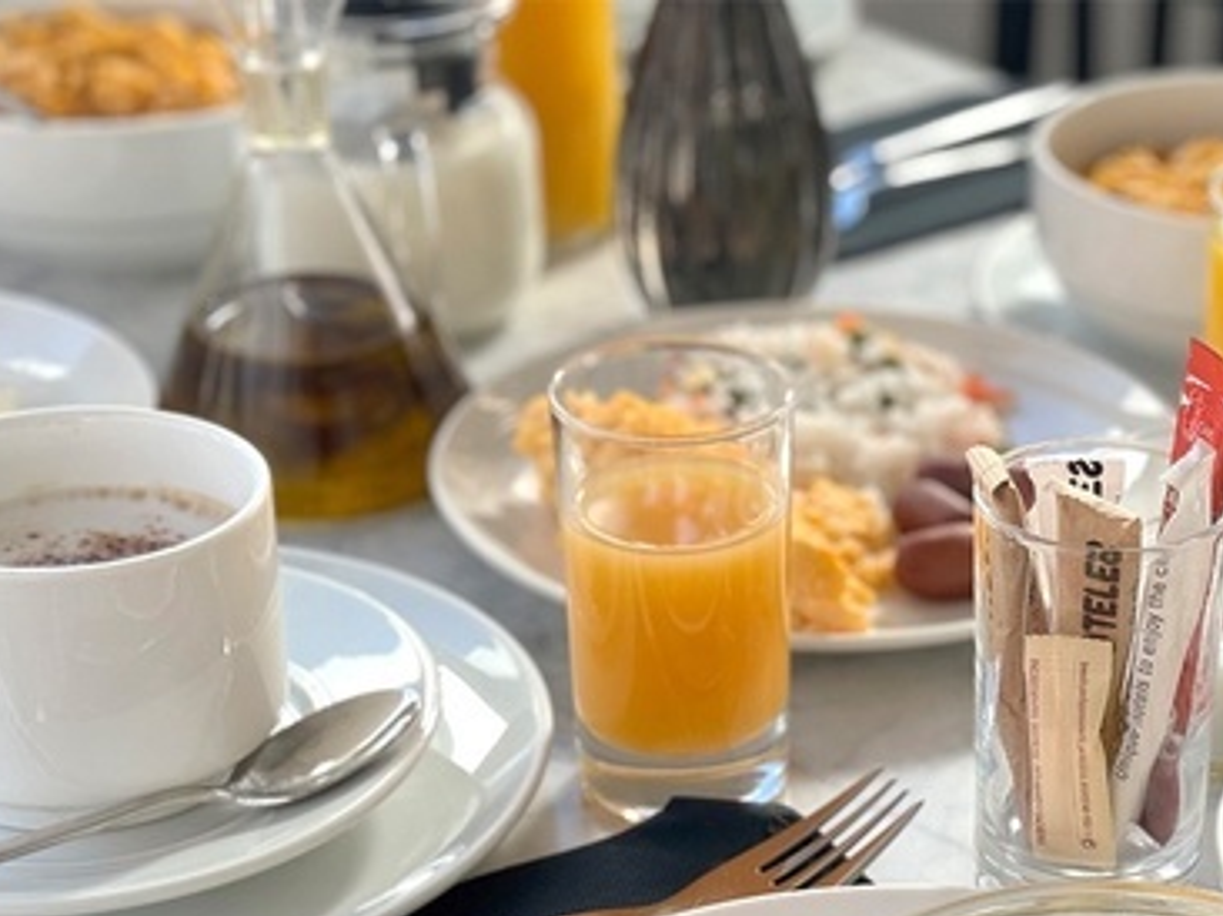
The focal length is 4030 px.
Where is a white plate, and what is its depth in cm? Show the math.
Pixel: (900, 620)
Edges: (432, 493), (1167, 406)
Apparent span = √((1167 - 432)² + (493 - 406)²) = 740 px
True span ≈ 20.9 cm
Depth = focal length × true span / apparent span = 4030 × 20.9 / 740 = 113.8 cm
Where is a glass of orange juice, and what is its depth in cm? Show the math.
Pixel: (676, 569)
Edges: (663, 339), (683, 790)
Apparent span = √((683 - 663)² + (790 - 339)²) = 451 px
True span ≈ 11.0 cm
Depth = focal length × true span / apparent span = 4030 × 11.0 / 451 = 98.3 cm
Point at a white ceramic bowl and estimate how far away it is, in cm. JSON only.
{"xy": [1171, 249], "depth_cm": 118.9}
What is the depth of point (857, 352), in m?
1.169
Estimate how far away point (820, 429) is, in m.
1.116
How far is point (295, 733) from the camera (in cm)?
95.2
